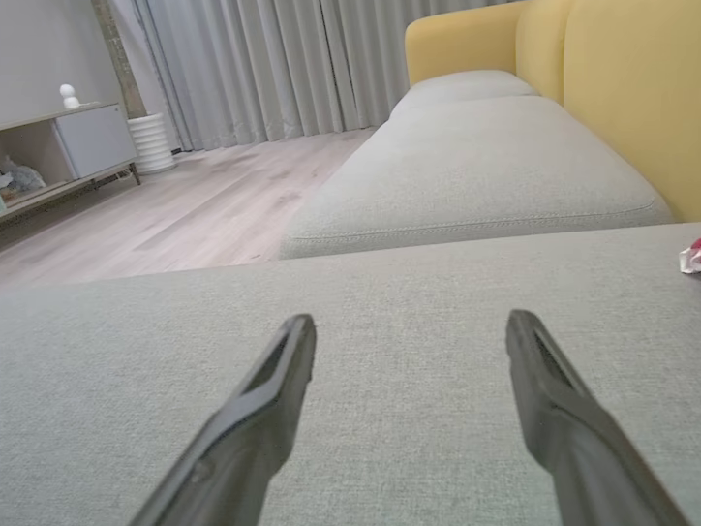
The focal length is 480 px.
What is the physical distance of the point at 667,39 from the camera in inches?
26.57

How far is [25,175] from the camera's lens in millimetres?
2553

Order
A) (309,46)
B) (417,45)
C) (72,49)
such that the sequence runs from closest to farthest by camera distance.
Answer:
(417,45), (72,49), (309,46)

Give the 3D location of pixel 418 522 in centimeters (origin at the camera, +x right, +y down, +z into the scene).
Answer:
(2.8, 10.7, 18.8)

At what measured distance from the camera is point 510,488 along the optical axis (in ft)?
0.63

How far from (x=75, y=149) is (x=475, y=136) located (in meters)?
2.42

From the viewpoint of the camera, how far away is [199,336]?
357 millimetres

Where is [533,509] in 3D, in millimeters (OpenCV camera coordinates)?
(74, 100, 182)

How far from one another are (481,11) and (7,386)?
9.503 feet

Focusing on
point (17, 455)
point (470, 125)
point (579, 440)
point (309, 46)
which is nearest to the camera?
point (579, 440)

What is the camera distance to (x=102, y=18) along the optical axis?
10.376 feet

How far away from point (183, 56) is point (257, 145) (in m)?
0.85

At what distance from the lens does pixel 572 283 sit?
33.1 cm

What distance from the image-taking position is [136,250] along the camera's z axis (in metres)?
1.91

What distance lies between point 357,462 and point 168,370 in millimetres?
161

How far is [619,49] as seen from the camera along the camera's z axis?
0.89 meters

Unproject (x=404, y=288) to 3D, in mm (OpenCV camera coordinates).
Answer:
(42, 20, 367)

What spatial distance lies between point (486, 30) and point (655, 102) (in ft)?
6.96

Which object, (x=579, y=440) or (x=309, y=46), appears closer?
(x=579, y=440)

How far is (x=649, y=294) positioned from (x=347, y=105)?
11.980 feet

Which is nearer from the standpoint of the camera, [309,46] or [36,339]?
[36,339]

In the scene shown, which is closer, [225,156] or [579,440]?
[579,440]

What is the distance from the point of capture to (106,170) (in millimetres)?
2845
